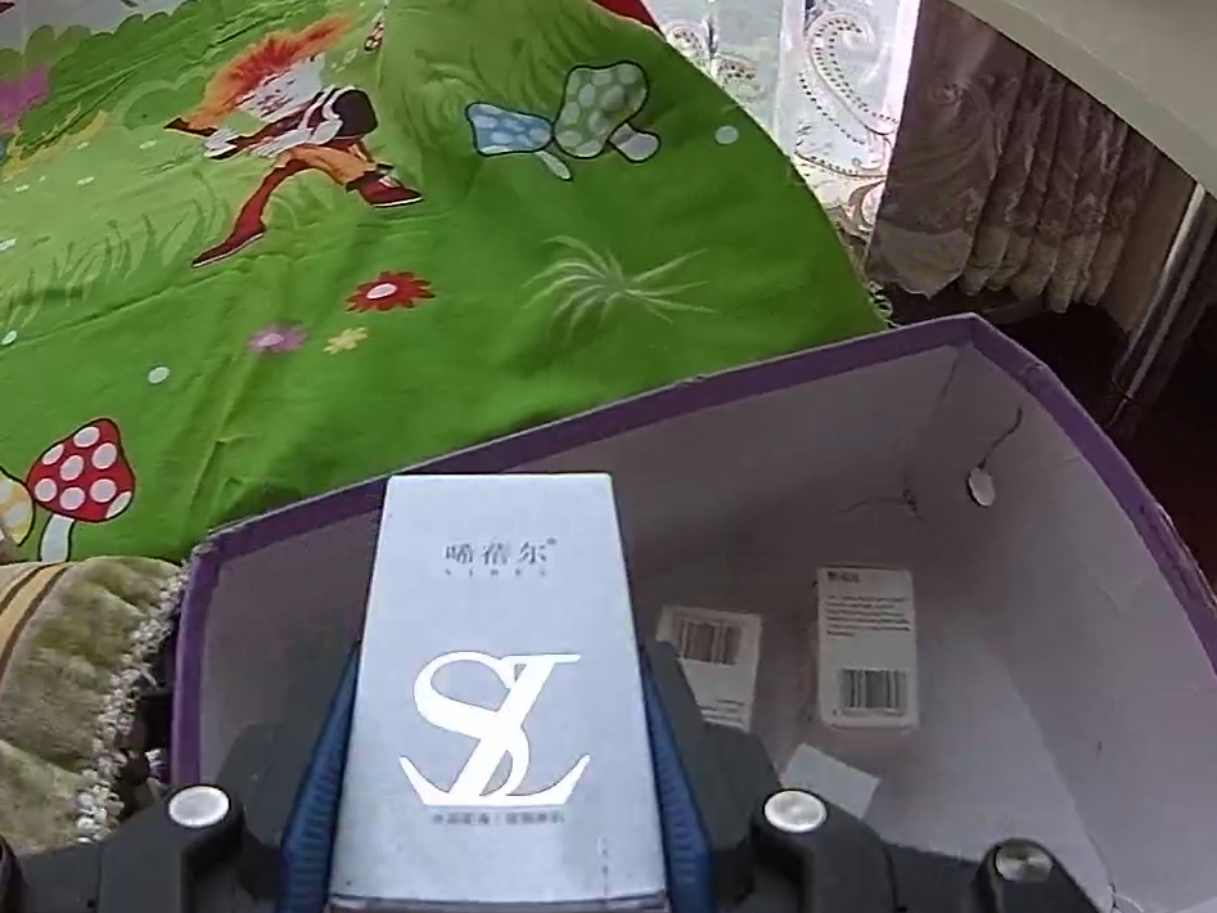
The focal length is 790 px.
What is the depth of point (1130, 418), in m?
0.607
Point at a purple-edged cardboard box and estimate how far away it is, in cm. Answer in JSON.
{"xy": [1092, 698], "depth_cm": 23.3}
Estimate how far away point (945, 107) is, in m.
0.762
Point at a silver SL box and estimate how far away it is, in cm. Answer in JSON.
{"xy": [500, 821], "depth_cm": 9.1}
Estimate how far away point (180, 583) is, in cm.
24.7
